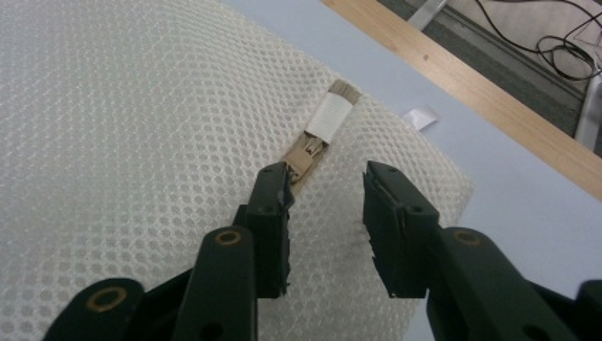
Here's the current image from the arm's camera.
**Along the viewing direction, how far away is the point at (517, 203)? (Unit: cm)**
15.3 cm

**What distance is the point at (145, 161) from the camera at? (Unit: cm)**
11.2 cm

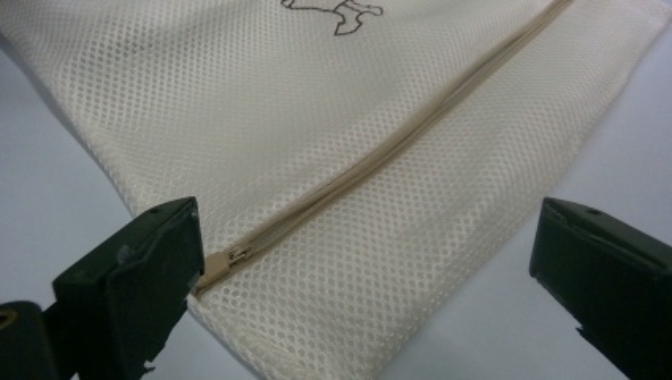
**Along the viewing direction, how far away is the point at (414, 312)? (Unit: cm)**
13.6 cm

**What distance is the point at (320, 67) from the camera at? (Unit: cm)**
22.4 cm

